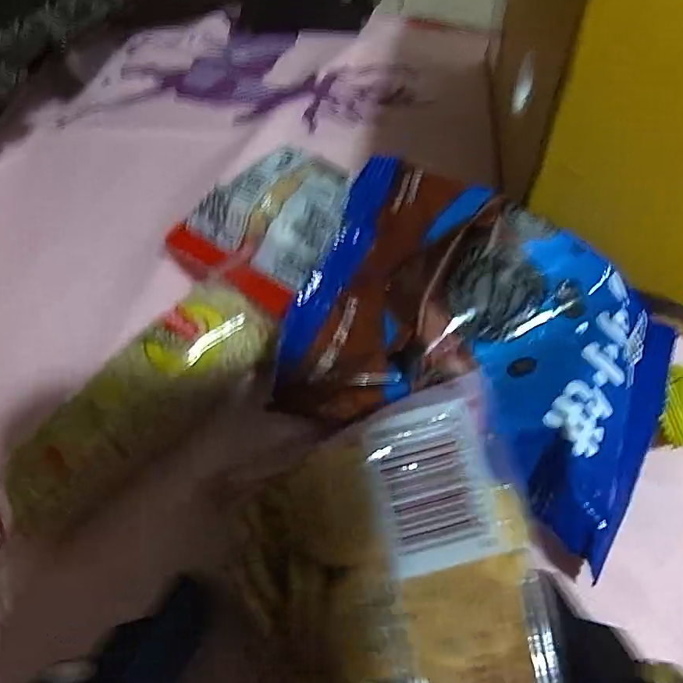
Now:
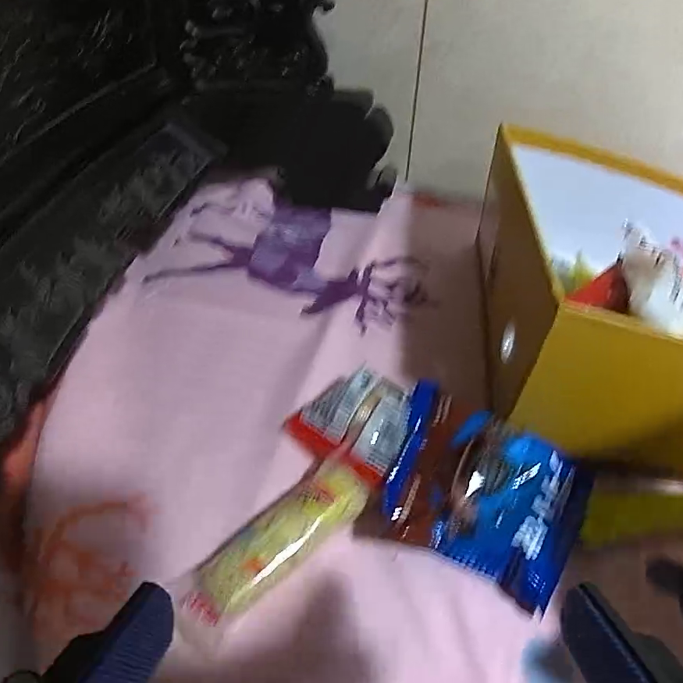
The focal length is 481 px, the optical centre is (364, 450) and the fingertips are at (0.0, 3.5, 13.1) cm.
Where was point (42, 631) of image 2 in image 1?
out of view
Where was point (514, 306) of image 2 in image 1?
[531, 32]
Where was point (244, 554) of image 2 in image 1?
[45, 438]
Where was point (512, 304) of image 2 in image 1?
[528, 33]
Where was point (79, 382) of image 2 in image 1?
out of view
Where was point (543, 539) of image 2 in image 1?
[604, 424]
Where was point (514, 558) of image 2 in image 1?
[550, 456]
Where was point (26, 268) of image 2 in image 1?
out of view
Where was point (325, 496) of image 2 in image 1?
[182, 330]
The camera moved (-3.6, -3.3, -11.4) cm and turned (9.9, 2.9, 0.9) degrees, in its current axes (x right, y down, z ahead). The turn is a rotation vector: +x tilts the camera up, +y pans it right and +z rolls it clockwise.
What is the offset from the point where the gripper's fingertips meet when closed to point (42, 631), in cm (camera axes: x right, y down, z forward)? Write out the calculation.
Same point in image 1: out of view, so can't triangulate
Estimated depth ~ 19.3 cm
Right of the camera ~ -16.5 cm
Down from the camera ~ 9.3 cm
From the fingertips = (right, down, depth) - fingertips = (-16.5, 9.3, 19.3) - (0.0, 3.5, 13.1) = (-16.5, 5.8, 6.2) cm
If I closed now, would that point be between the fingertips? no
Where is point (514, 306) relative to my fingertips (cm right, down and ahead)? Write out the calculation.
Same point in image 1: (531, 32)
Lens distortion: too large to triangulate
Estimated depth ~ 24.4 cm
Right of the camera ~ 8.2 cm
Down from the camera ~ -7.8 cm
From the fingertips = (right, down, depth) - fingertips = (8.2, -7.8, 24.4) - (0.0, 3.5, 13.1) = (8.2, -11.3, 11.3) cm
If I closed now, would that point be between the fingertips? no
